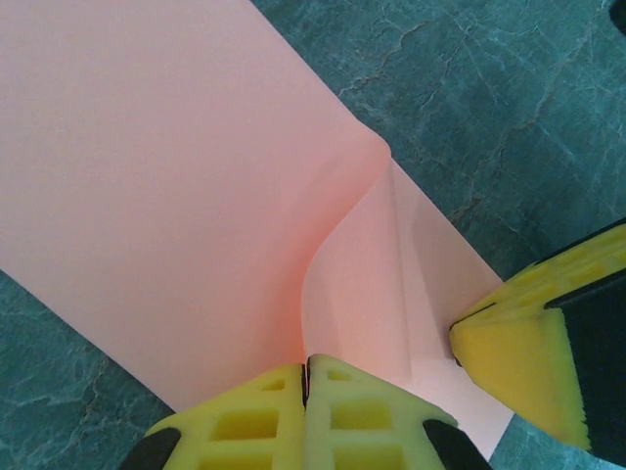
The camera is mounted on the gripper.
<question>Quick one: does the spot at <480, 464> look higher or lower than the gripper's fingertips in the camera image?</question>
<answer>Lower.</answer>
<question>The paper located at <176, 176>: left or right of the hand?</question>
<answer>Left.</answer>
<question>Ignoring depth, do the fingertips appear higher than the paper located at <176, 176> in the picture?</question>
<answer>No.</answer>
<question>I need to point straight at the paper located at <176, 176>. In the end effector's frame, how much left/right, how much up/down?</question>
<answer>Left 3.6 centimetres, up 4.2 centimetres.</answer>
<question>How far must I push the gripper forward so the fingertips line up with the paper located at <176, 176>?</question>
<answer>Approx. 2.8 centimetres.</answer>
